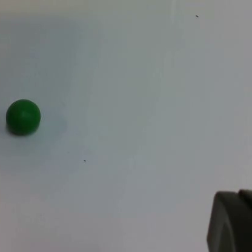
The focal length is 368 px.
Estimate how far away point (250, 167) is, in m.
0.454
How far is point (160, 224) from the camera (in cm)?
40.3
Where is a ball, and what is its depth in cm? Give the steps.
Pixel: (23, 117)
Opposite edges: (23, 99), (23, 135)
Apparent span = 135 - 99 = 36 px
True span ≈ 4.5 cm
Distance from the camera = focal length * true span / apparent span = 368 * 4.5 / 36 = 46.0 cm
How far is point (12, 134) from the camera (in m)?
0.480
